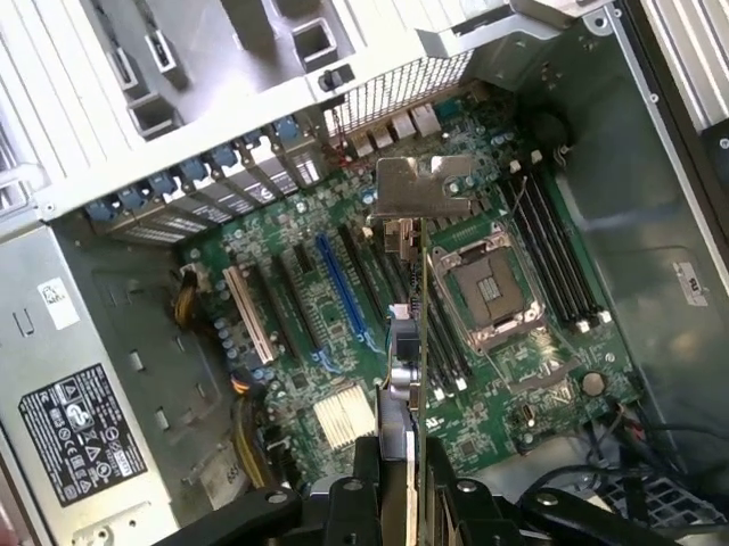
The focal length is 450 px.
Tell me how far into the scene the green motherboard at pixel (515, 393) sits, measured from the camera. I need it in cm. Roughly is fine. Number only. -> 38
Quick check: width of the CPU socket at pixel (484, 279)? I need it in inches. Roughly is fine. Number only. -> 3
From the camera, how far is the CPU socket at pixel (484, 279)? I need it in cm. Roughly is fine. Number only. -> 39
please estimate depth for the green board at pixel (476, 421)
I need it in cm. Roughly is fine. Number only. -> 38
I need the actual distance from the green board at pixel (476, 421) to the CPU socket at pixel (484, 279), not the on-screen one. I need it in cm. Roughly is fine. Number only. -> 12
